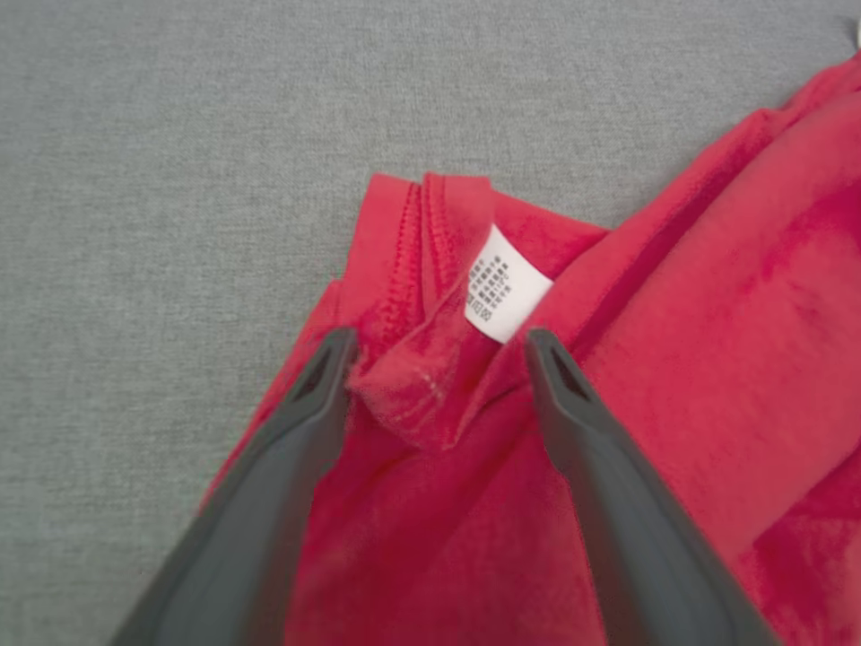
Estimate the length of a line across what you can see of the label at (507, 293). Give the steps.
Physical size ~ 2.1 cm
Opposite edges: (471, 265), (531, 312)
Apparent size = sqrt((531 - 471)**2 + (312 - 265)**2) = 76 px
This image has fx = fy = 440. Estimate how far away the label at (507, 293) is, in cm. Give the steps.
Depth = focal length * physical size / apparent size = 440 * 2.1 / 76 = 12.2 cm
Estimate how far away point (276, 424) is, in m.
0.073
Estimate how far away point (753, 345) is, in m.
0.123
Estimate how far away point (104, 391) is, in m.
0.123
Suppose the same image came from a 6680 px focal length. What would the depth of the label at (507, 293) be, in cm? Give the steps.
Depth = focal length * physical size / apparent size = 6680 * 2.1 / 76 = 184.6 cm
